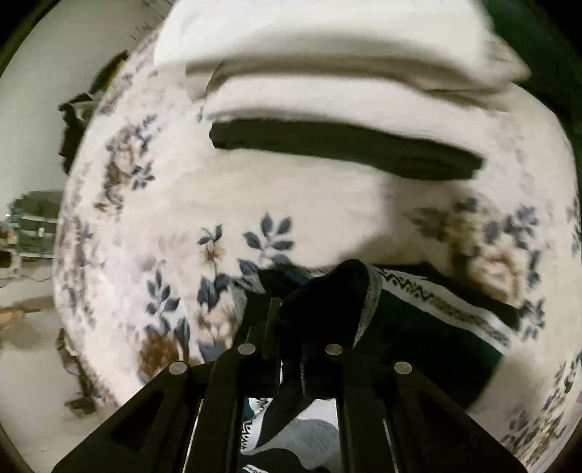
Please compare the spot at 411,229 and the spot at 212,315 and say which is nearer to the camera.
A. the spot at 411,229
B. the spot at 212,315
A

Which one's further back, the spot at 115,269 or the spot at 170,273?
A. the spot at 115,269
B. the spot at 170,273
A

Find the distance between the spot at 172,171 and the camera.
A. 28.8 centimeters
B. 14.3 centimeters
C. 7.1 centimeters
A

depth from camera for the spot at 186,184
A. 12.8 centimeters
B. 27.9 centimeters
B

